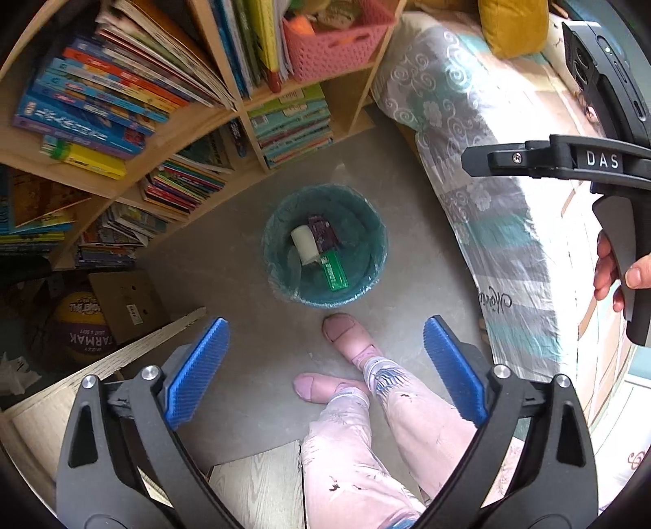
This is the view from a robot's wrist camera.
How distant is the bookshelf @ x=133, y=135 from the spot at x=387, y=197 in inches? 28.1 inches.
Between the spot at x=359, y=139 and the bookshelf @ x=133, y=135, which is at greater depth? The spot at x=359, y=139.
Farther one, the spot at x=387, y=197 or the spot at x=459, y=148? The spot at x=387, y=197.
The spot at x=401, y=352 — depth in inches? 30.1 inches.
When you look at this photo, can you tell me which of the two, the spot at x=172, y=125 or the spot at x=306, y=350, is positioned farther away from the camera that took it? The spot at x=306, y=350.
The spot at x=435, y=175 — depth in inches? 23.4 inches.
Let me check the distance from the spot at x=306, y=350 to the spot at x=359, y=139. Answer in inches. 27.7 inches.
